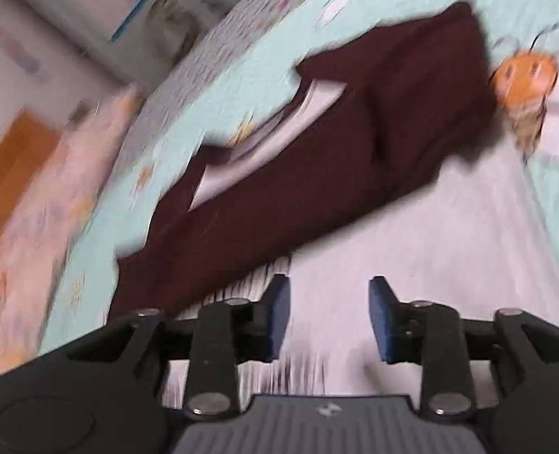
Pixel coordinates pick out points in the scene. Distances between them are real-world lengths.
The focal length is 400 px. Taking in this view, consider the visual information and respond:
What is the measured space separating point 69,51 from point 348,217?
2.810 m

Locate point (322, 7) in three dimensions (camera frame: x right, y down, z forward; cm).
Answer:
(5.6, -31.7, 52.9)

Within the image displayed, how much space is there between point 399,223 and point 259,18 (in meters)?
0.796

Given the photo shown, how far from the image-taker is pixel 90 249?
2.692 ft

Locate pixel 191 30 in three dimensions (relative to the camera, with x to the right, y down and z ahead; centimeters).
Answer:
(-56.3, -116.8, 223.8)

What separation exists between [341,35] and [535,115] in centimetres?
30.0

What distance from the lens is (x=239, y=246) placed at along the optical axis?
289 mm

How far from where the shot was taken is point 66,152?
54.65 inches

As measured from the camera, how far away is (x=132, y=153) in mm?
1058

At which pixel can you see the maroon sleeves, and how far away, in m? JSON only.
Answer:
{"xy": [331, 160], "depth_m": 0.260}

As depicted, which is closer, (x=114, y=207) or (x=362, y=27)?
(x=362, y=27)

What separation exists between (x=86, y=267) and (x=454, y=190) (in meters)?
0.764

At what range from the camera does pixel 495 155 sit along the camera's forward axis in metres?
0.181

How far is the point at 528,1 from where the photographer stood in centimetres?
21.6

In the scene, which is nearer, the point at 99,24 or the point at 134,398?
the point at 134,398

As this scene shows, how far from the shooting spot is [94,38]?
225.9 centimetres

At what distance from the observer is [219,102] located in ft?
2.086

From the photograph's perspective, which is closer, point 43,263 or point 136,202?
point 136,202
